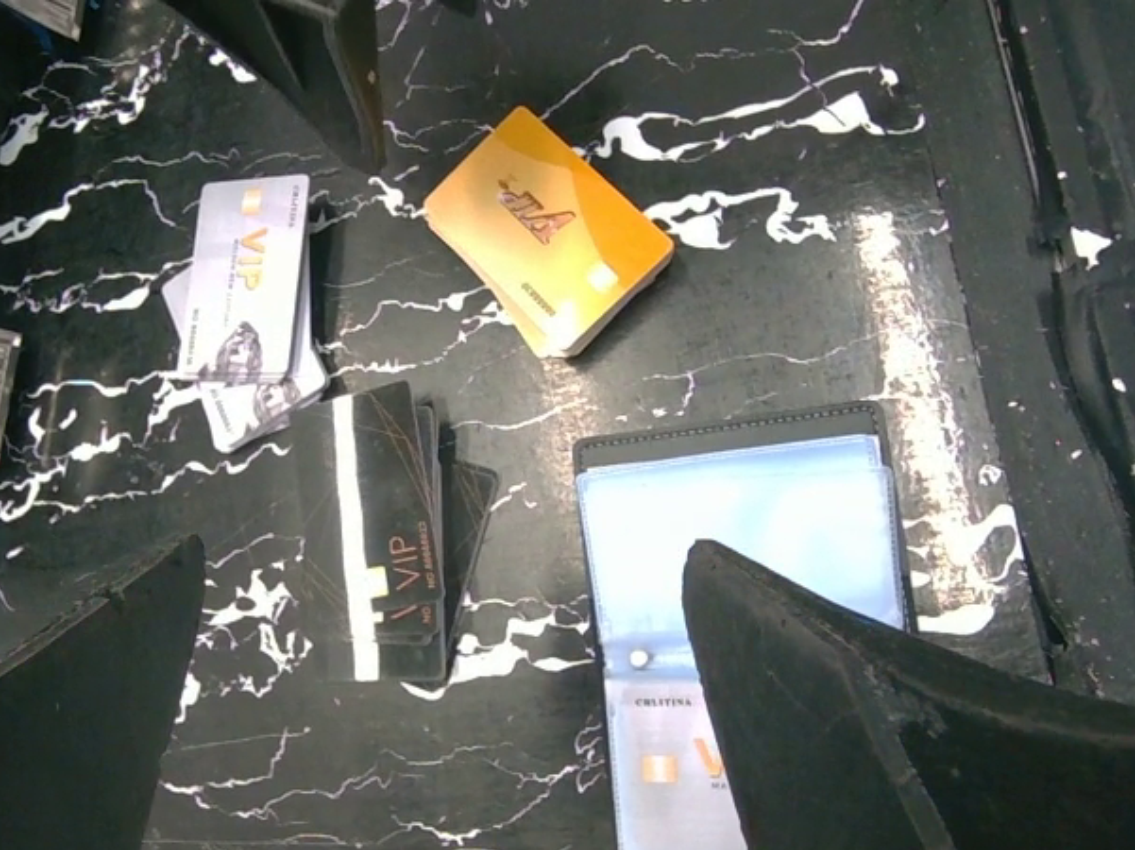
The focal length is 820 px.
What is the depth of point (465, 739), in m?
0.305
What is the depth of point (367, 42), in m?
0.222
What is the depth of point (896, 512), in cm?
25.8
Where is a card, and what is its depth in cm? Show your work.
Pixel: (235, 339)
Edges: (231, 383), (257, 179)
Apparent size = √((257 - 231)² + (383 - 179)²) = 206 px
True size ≈ 8.9 cm
Distance from the camera = focal length · true size / apparent size = 820 · 8.9 / 206 = 35.4 cm
